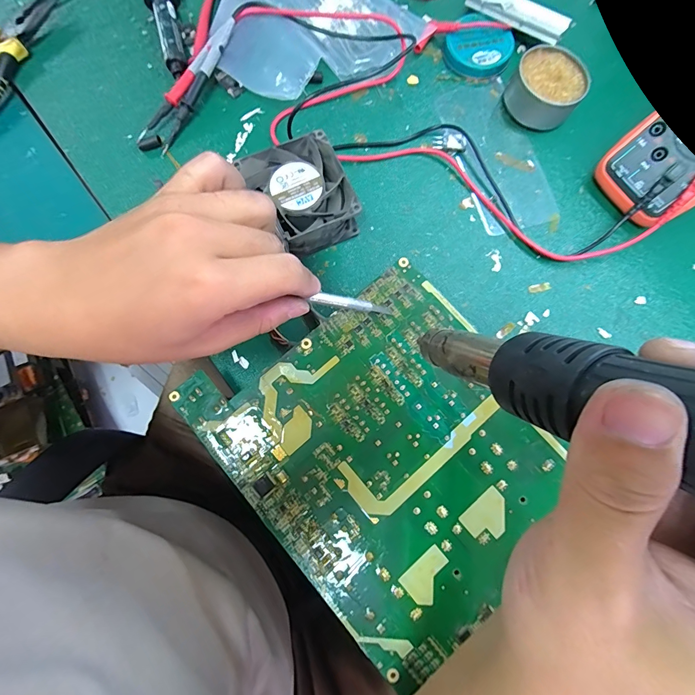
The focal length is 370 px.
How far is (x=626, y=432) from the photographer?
0.091 m

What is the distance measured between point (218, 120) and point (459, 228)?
0.243 metres

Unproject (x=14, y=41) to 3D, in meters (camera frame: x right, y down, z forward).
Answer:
(-0.304, -0.280, 0.336)

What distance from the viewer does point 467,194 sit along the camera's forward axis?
33.0 centimetres

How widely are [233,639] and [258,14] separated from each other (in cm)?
54.0

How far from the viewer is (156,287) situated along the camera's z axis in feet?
0.510

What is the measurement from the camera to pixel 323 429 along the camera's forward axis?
25.4 centimetres

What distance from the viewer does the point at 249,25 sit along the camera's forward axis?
1.106 ft

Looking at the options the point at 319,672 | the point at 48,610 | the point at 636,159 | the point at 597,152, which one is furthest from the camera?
the point at 319,672

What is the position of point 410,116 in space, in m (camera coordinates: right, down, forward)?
(0.059, -0.218, 0.346)

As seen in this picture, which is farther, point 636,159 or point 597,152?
point 597,152

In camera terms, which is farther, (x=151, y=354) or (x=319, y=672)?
(x=319, y=672)

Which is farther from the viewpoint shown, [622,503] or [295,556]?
[295,556]

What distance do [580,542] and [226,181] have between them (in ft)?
0.675

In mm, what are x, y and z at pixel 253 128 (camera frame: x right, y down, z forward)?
(-87, -203, 341)

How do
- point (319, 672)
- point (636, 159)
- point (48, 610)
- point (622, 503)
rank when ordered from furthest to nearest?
point (319, 672) > point (636, 159) > point (48, 610) > point (622, 503)

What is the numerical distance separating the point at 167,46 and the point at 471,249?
331 mm

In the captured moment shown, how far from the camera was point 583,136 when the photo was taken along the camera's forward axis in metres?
0.342

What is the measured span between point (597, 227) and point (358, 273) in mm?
215

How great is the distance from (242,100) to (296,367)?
266mm

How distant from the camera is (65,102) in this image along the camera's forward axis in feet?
1.128

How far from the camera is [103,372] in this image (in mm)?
858

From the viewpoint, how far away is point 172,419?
46.3cm
